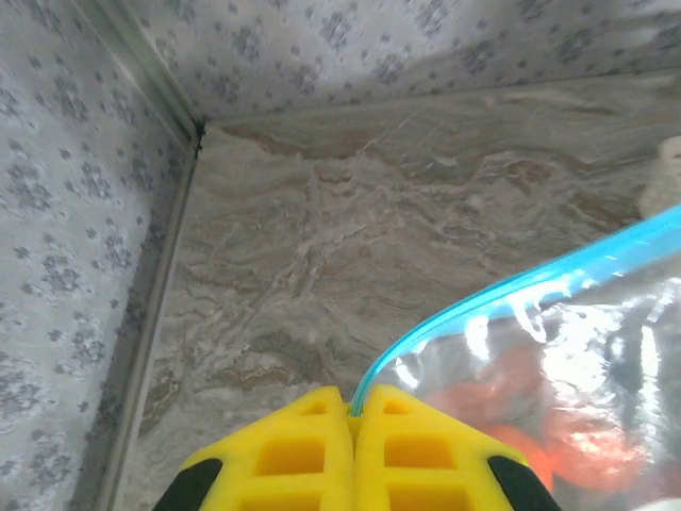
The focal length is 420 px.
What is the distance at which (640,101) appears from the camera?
50.2 centimetres

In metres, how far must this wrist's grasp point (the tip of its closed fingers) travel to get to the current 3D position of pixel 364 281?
0.366

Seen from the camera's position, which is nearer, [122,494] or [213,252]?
[122,494]

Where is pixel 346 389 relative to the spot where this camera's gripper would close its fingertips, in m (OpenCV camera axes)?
(-0.001, 0.095, 0.317)

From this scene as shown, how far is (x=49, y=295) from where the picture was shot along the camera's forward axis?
15.88 inches

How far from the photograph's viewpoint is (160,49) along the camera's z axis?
1.774 ft

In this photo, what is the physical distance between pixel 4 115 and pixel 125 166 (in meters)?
0.156

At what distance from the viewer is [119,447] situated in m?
0.443

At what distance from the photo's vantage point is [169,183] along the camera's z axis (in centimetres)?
61.8

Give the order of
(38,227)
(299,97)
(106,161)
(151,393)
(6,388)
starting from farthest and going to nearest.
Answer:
(299,97) → (106,161) → (151,393) → (38,227) → (6,388)

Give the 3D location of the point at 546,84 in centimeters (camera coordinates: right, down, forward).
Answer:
(26.2, -22.4, 54.0)

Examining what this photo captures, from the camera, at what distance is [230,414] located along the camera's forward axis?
16.46 inches

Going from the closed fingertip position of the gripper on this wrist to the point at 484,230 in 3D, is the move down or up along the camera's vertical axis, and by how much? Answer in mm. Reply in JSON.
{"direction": "up", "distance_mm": 63}

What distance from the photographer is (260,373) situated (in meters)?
0.432

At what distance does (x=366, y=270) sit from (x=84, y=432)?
0.346 m

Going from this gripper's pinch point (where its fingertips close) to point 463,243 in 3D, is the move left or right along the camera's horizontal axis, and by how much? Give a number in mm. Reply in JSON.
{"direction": "right", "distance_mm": 128}

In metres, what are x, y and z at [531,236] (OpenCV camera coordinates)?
(0.200, -0.021, 0.447)

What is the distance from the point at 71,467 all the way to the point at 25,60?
40.1 centimetres

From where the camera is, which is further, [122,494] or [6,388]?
[122,494]

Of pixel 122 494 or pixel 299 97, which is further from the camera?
pixel 299 97

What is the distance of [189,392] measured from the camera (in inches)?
17.18

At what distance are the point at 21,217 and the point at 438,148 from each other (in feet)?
1.476

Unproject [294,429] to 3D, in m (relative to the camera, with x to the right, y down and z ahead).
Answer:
(-0.009, 0.030, 0.072)

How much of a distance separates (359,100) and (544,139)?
10.17 inches

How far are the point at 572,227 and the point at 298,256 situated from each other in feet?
0.995

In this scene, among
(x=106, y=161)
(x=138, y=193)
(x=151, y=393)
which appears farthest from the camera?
(x=138, y=193)

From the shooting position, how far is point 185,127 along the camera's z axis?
0.631m
